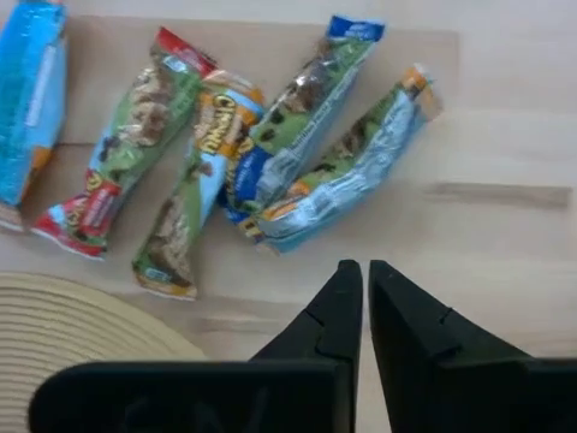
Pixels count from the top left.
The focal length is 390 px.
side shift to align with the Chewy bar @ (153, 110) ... Left: 11 cm.
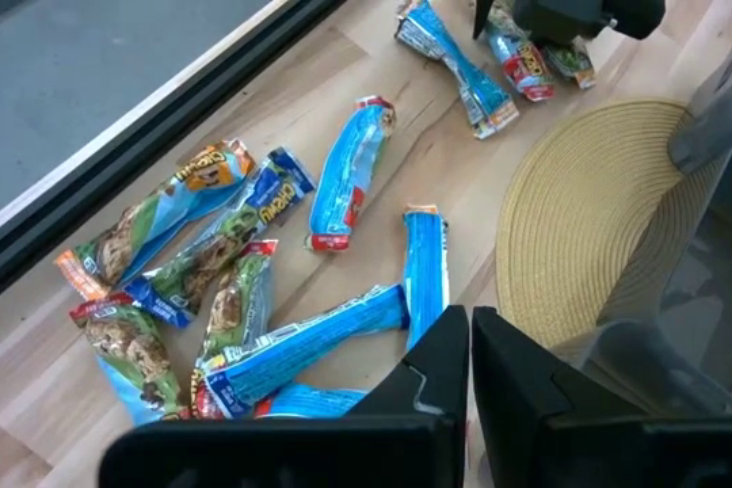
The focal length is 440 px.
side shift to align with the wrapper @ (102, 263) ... Left: 21 cm.
